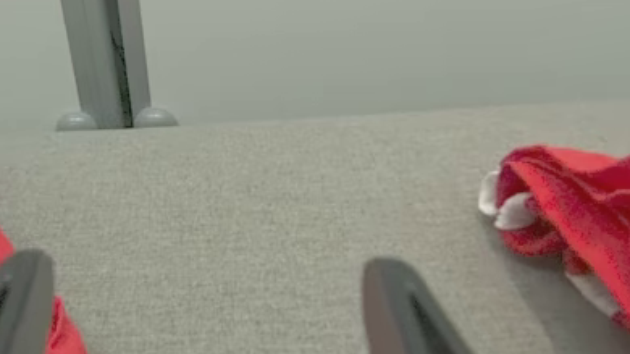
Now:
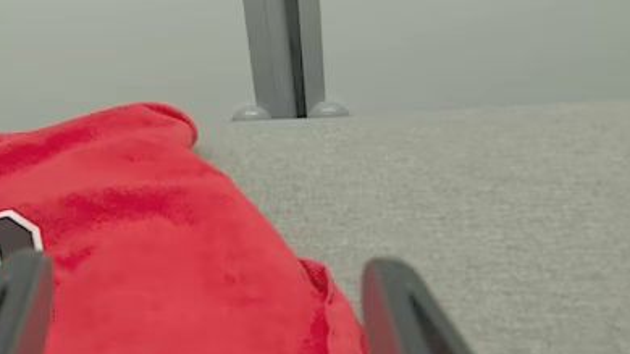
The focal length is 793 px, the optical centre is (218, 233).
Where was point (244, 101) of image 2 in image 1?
[68, 106]
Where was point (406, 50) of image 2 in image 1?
[229, 56]
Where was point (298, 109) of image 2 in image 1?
[124, 114]
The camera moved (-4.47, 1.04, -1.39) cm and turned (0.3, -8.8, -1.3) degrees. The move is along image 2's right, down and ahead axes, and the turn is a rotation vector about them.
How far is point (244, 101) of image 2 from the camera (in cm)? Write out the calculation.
In image 1: (68, 106)
Lens distortion: small
Without the rotation = (68, 106) rotated by (-0.3, 8.8, 1.3) degrees = (194, 110)
Disparity in x = 194 - 244 = -50 px
Pixels from centre = 194 - 218 = -24 px
Depth = (focal length * move right - pixels from centre * move ahead) / disparity = (793 * (-4.47) - (-24) * (-1.39)) / (-50) = (-3544.71 - 33.36) / (-50) = -3578.07 / (-50) = 71.6 cm
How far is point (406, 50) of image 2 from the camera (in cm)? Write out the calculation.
In image 1: (229, 56)
Lens distortion: small
Without the rotation = (229, 56) rotated by (-0.3, 8.8, 1.3) degrees = (356, 60)
Disparity in x = 356 - 406 = -50 px
Pixels from centre = 356 - 218 = 138 px
Depth = (focal length * move right - pixels from centre * move ahead) / disparity = (793 * (-4.47) - 138 * (-1.39)) / (-50) = (-3544.71 - (-191.82)) / (-50) = -3352.89 / (-50) = 67.1 cm
